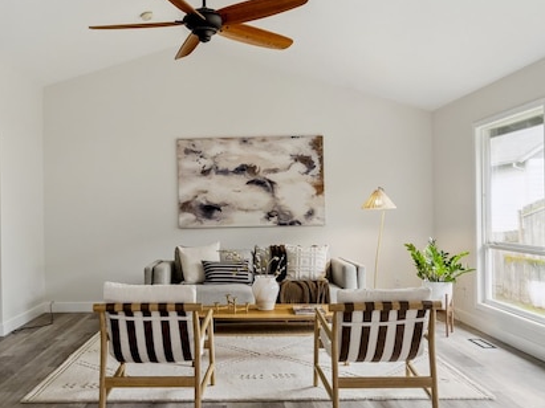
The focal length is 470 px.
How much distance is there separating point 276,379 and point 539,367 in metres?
2.15

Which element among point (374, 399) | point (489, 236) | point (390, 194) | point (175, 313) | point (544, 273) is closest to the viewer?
point (175, 313)

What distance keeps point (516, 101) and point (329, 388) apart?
324 cm

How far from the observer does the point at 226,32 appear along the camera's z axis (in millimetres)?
3295

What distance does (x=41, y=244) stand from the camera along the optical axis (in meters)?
5.86

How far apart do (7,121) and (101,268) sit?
2.16 meters

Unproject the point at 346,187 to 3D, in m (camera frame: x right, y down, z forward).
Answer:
(0.95, -0.22, 6.25)

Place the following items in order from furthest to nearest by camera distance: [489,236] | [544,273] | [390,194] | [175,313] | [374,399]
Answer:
1. [390,194]
2. [489,236]
3. [544,273]
4. [374,399]
5. [175,313]

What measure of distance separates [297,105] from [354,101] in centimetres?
75

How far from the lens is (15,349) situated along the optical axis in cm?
436

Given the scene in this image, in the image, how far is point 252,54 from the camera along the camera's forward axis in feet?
19.4

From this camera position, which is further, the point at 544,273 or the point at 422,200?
the point at 422,200

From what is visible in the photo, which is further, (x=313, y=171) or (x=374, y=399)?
(x=313, y=171)

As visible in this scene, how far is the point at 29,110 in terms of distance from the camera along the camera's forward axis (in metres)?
5.57

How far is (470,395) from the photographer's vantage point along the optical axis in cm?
345

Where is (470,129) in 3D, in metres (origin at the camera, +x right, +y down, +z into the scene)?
(2.18, -0.84, 5.45)

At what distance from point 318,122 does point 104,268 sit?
11.1 ft

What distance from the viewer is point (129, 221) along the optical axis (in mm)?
6014

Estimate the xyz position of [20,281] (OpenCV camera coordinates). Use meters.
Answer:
(-2.94, 0.90, 5.26)

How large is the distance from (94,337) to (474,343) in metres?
3.76

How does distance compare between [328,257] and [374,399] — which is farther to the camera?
[328,257]

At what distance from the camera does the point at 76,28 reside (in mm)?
4656

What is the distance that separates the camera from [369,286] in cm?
613
